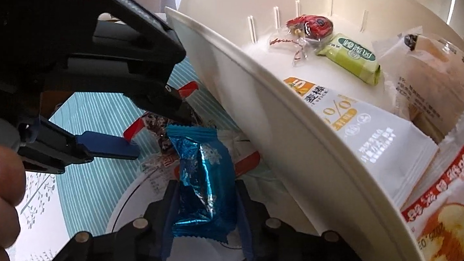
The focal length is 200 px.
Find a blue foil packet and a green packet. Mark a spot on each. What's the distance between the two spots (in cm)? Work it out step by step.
Blue foil packet: pixel (207, 176), depth ~ 10.0 cm
Green packet: pixel (342, 50), depth ~ 14.9 cm
Difference in the image plane ~ 17.0 cm
Depth difference = 14.9 - 10.0 = 4.9 cm
Distance = sqrt(difference in the image plane**2 + depth difference**2) = sqrt(17.0**2 + 4.9**2) = 17.7 cm
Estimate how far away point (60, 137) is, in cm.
10.4
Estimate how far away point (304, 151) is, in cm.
6.2
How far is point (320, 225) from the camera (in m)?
0.089
